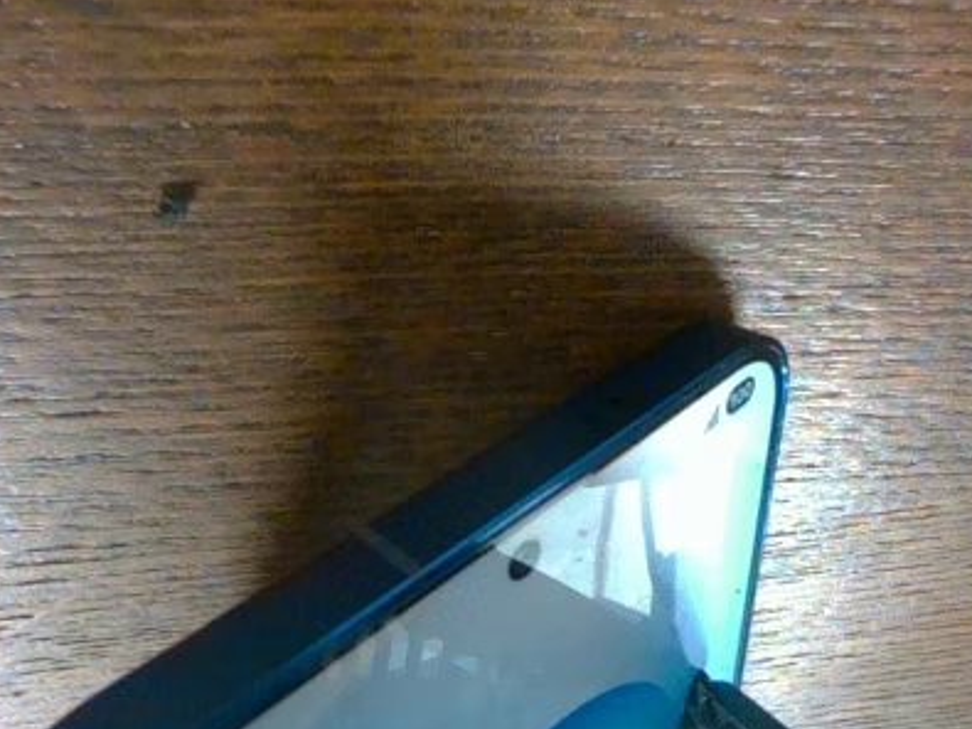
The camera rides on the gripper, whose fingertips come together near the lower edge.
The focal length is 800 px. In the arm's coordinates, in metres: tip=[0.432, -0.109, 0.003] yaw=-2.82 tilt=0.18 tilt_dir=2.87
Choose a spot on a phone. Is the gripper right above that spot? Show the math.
Phone: pixel (414, 717)
Spot straight below the gripper: (480, 718)
Offset right in the image ≈ -0.009 m
Offset up in the image ≈ 0.019 m
Image right, in the arm's axes = (cos(yaw), sin(yaw)) = (cos(-2.82), sin(-2.82)) = (-0.949, -0.316)
Image up, in the arm's axes = (-sin(yaw), cos(yaw)) = (0.316, -0.949)
Move = offset right · image right + offset up · image up = -0.009 · (-0.949, -0.316) + 0.019 · (0.316, -0.949) = (0.015, -0.015) m
New position = tip + move = (0.432, -0.109) + (0.015, -0.015) = (0.447, -0.124) m
Length of the move = √(0.015² + (-0.015)²) = 0.021 m
Lined up (within 0.02 m)? 0.021 ≥ 0.02, so no
